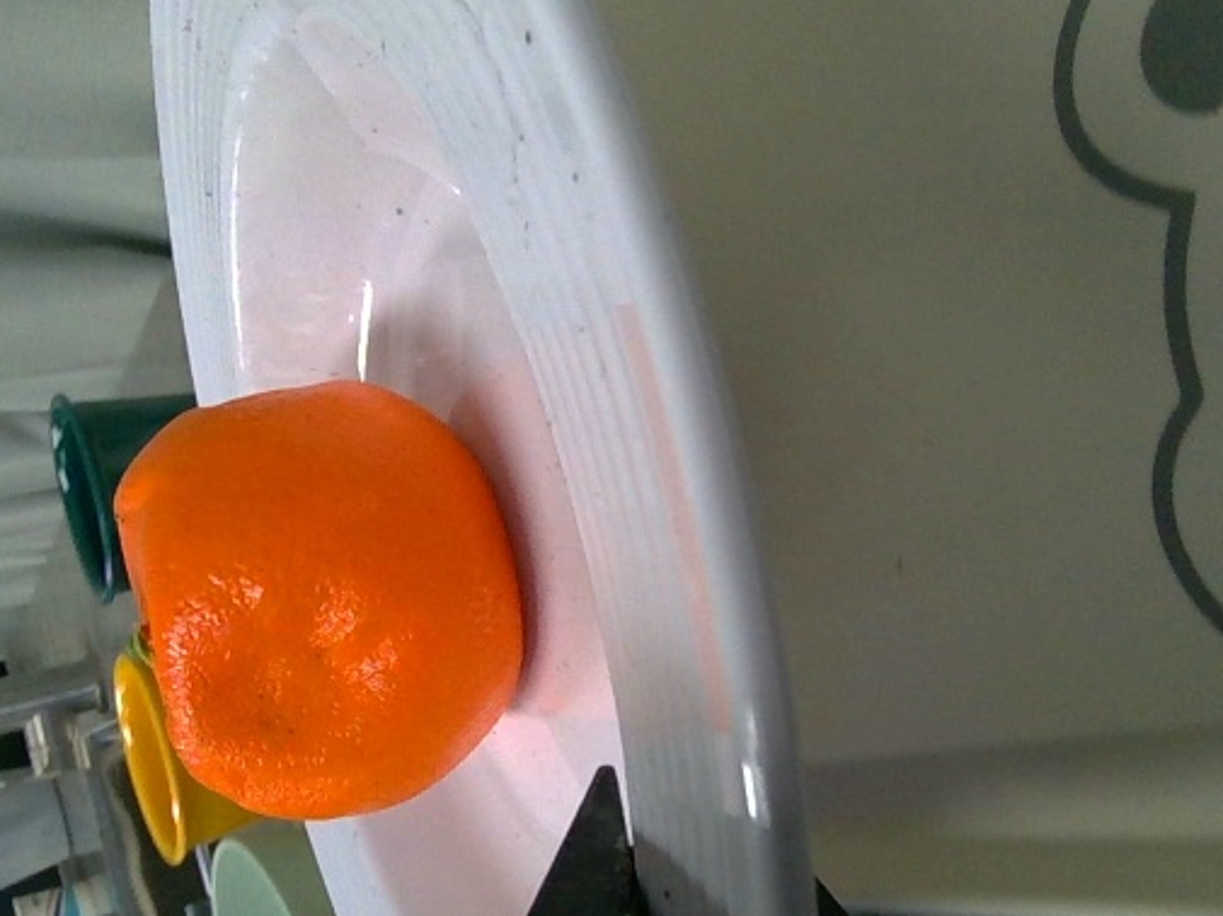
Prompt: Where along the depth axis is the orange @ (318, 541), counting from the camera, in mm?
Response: 134 mm

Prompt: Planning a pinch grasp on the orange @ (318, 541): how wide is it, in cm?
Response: 5.4 cm

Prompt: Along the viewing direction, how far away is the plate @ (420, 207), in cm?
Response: 15.8 cm

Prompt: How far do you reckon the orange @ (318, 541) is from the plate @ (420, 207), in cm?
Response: 6.2 cm

